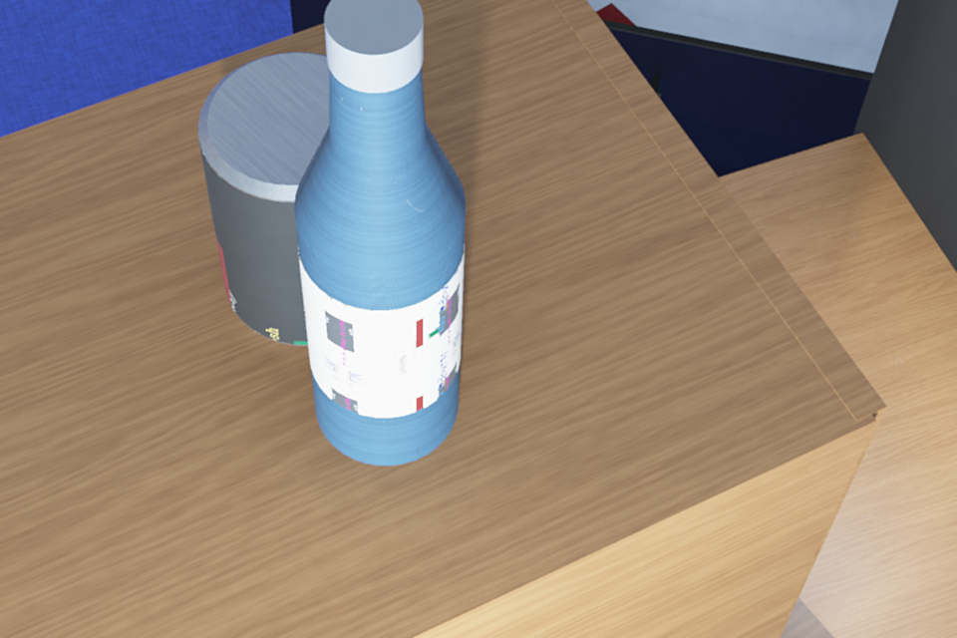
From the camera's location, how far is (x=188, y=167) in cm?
76.6

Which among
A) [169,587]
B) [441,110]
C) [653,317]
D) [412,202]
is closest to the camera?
[412,202]

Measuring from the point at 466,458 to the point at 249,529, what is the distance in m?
0.09

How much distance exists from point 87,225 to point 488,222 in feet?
0.59

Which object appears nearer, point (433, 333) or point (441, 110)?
point (433, 333)

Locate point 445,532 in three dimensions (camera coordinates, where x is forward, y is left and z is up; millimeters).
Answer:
(669, 13, -86)

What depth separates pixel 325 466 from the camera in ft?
2.25

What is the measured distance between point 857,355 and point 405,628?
0.82 metres

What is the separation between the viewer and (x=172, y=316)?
72.2 centimetres

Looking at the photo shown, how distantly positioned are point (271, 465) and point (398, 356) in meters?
0.10

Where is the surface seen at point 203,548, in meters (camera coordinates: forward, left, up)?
(0.662, 0.109, -0.091)

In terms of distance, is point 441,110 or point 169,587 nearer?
point 169,587

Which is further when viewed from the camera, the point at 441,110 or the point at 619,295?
the point at 441,110

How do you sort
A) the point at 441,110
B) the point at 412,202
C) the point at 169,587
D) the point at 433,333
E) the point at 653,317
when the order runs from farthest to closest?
the point at 441,110 → the point at 653,317 → the point at 169,587 → the point at 433,333 → the point at 412,202

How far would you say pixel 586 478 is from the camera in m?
0.69

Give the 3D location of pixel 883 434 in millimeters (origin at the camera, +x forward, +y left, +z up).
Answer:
(1348, -326, -93)

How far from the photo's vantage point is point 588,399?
0.70m

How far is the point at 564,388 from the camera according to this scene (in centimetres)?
70.8

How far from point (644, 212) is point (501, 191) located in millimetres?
66

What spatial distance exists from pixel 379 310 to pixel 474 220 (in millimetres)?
174

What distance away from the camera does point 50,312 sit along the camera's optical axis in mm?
721

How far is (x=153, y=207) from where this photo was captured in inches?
29.66

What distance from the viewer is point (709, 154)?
214.6 cm
